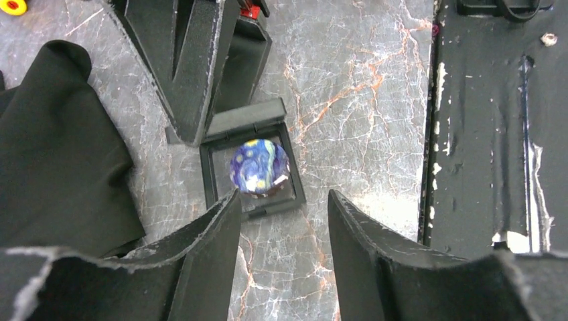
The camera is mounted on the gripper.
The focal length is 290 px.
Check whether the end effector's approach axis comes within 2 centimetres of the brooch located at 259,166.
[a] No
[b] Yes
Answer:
[a] No
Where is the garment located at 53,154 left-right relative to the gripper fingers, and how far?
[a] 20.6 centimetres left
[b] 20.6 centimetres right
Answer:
[a] 20.6 centimetres left
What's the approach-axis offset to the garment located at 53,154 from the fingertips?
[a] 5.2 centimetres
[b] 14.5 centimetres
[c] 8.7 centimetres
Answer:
[c] 8.7 centimetres
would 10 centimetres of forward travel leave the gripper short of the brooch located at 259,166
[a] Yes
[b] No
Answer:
[b] No
